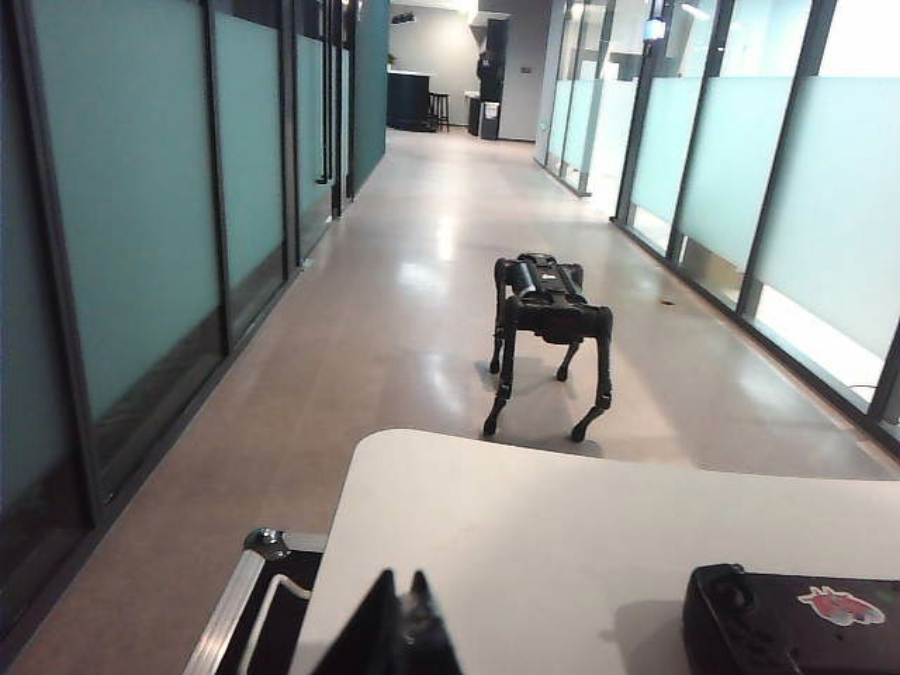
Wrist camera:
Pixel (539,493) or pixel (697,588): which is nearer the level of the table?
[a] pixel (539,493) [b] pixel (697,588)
a
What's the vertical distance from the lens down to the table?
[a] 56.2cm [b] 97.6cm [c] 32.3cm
c
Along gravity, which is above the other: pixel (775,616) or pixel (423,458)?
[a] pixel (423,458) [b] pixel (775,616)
b
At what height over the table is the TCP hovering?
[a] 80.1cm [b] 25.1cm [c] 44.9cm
b
